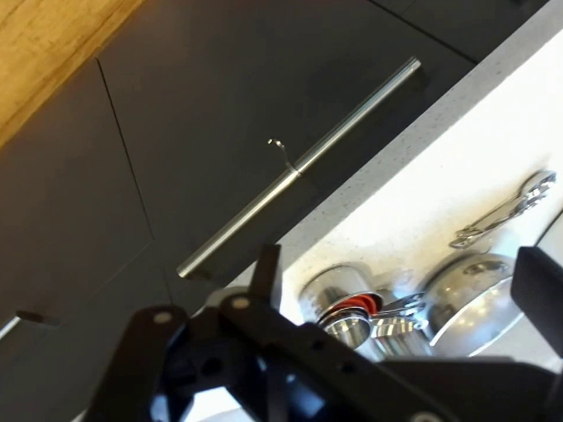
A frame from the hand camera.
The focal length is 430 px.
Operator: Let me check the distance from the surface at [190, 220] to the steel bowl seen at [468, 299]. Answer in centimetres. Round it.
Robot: Around 36 centimetres, point to point.
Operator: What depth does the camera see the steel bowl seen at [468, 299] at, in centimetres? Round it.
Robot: Depth: 50 centimetres.
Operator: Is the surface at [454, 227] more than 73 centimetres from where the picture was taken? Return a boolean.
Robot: False
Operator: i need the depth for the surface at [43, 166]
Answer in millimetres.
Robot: About 946 millimetres.
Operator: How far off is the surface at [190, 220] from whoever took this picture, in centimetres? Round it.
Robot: Looks like 58 centimetres.
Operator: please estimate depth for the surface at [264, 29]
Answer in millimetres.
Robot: That's 673 millimetres.
